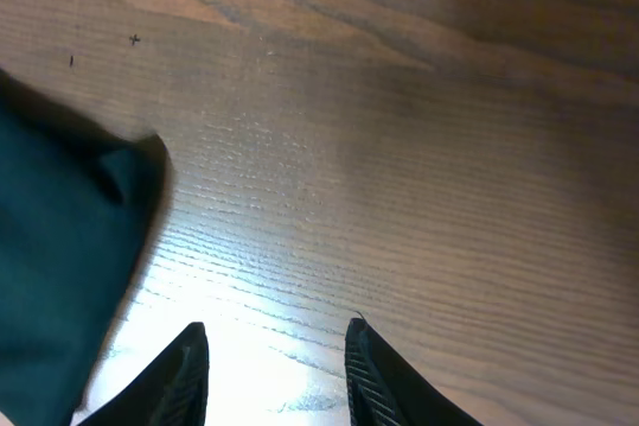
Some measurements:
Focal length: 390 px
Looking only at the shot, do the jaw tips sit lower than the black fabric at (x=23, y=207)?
yes

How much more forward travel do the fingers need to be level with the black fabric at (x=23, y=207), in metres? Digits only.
0.118

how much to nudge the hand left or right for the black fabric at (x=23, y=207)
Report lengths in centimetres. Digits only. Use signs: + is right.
-13.8

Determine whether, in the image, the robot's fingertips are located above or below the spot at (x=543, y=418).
above

